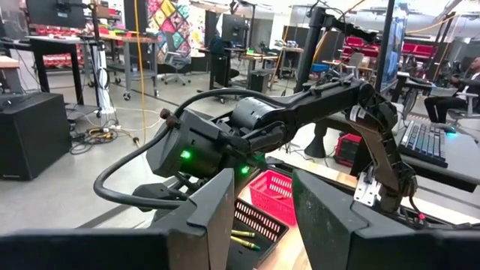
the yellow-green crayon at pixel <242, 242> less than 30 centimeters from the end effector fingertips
no
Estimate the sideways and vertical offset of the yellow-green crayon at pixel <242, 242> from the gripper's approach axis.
1.0 centimeters left, then 32.4 centimeters down
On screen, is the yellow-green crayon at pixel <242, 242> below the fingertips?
yes
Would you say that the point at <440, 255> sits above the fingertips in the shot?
no
